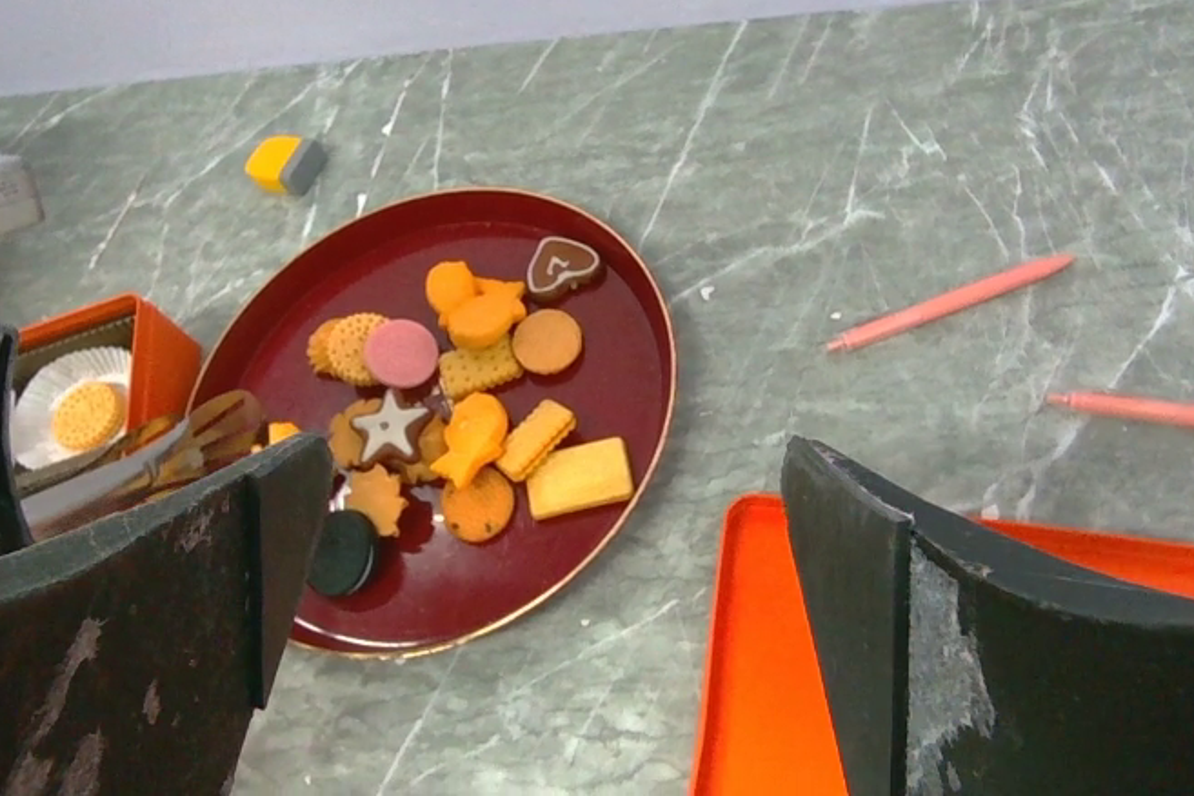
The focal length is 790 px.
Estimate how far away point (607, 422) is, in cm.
44.0
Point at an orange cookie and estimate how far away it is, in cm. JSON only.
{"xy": [88, 415], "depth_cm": 51.3}
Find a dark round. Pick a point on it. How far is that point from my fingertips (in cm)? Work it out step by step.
Where the fingertips would meet: pixel (554, 455), depth ≈ 14.9 cm
Dark round: pixel (342, 553), depth ≈ 41.4 cm
Forward = object depth − fingertip depth = 41.4 − 14.9 = 26.5 cm
Right of the fingertips ≈ -12.2 cm
Down from the fingertips ≈ 8.5 cm
Total distance = √(forward² + right² + down²) = √(26.5² + (-12.2)² + 8.5²) = 30.4 cm
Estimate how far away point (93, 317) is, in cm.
50.9
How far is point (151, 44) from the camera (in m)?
0.713
